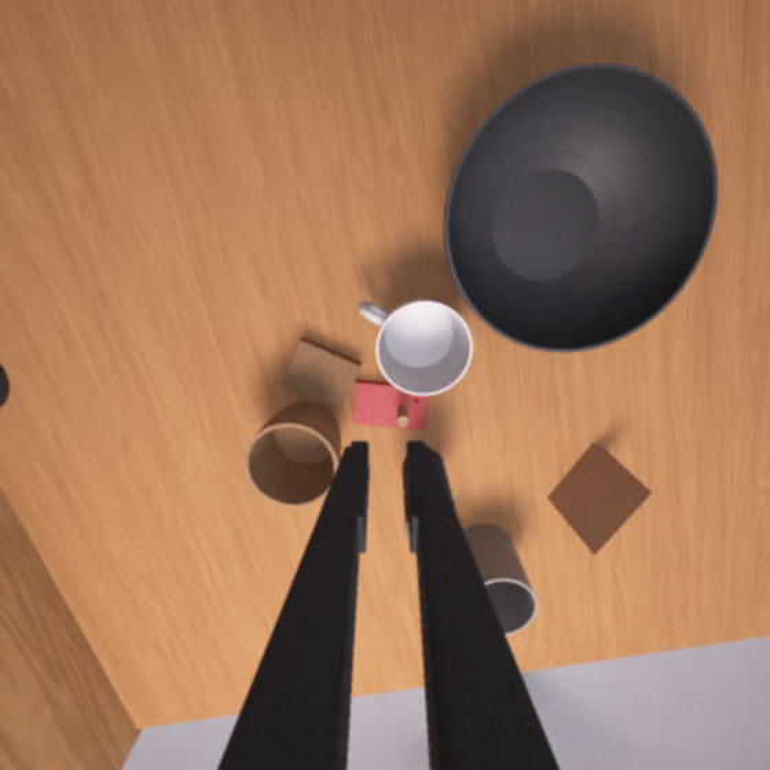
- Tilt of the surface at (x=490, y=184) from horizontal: 33 degrees
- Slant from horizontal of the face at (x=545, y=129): 38 degrees
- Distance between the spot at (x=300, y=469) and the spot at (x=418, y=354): 8 inches
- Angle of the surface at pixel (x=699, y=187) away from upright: 6 degrees
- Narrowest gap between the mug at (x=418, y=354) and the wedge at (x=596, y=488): 8 inches
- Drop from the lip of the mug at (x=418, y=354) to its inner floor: 3 inches
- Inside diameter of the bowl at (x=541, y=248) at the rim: 9 inches
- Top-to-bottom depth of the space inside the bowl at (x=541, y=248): 3 inches
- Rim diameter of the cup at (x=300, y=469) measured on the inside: 4 inches
